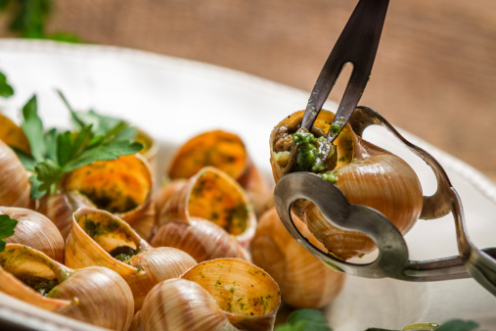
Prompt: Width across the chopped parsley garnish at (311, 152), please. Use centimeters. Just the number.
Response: 1

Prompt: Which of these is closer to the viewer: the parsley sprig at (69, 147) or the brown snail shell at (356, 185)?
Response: brown snail shell

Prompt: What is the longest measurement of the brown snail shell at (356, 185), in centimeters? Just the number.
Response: 4

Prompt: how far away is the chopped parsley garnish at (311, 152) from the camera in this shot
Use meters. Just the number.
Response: 0.21

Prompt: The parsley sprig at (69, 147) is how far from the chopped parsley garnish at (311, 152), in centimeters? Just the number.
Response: 8

